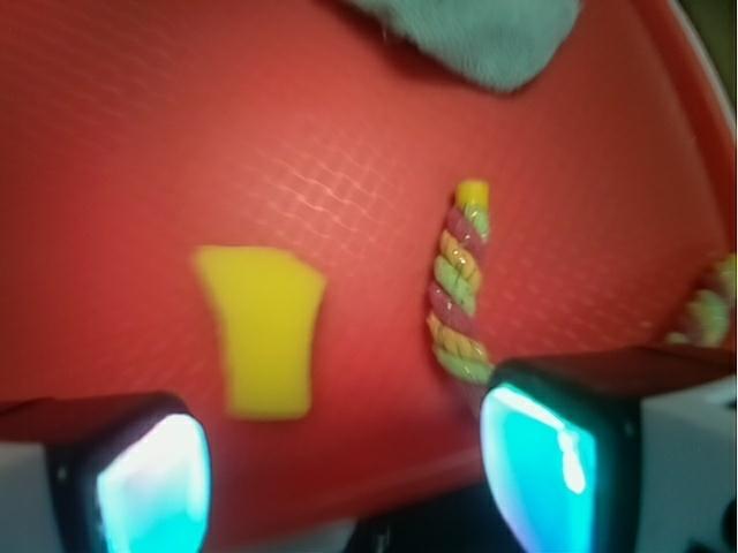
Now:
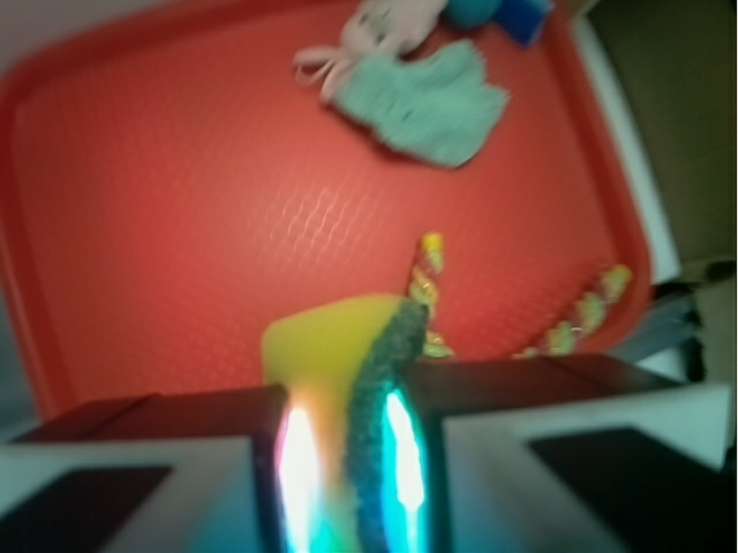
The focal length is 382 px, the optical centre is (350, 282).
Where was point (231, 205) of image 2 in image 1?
[166, 127]
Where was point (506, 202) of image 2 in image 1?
[584, 149]
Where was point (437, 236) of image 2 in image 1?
[480, 187]
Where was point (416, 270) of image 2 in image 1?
[448, 237]
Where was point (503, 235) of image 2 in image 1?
[579, 197]
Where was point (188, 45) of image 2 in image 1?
out of view
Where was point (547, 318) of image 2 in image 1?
[642, 328]
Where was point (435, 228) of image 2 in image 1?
[477, 176]
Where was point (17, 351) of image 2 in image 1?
out of view
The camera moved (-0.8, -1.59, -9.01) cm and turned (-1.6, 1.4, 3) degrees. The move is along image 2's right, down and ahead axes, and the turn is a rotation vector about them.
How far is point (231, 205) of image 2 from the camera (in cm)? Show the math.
In image 1: (166, 127)
Lens distortion: small
Without the rotation = (166, 127) rotated by (1.6, -1.4, -3) degrees = (144, 123)
Parallax in x = 144 - 231 = -87 px
Pixels from centre = 144 - 350 = -206 px
Depth = (focal length * move right - pixels from centre * move ahead) / parallax = (382 * (-0.8) - (-206) * (-9.01)) / (-87) = (-305.6 - 1856.06) / (-87) = -2161.66 / (-87) = 24.8 cm
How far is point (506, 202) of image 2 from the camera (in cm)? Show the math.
In image 1: (584, 149)
Lens distortion: too large to triangulate
Depth ≈ 25.8 cm
